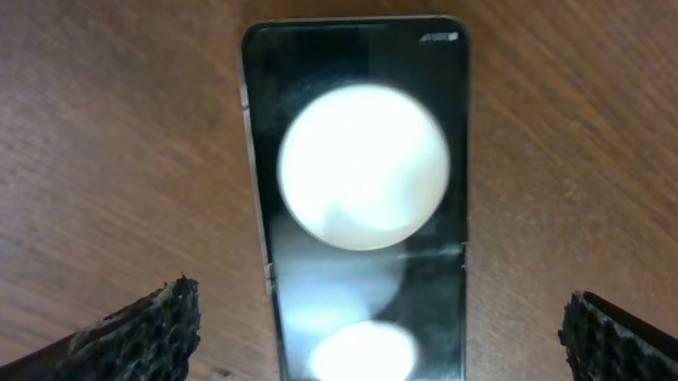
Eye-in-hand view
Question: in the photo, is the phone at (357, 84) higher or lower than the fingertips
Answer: higher

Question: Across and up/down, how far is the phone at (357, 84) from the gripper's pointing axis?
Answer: 0.009 metres left; 0.041 metres up

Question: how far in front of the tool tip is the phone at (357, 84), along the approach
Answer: roughly 0.055 metres

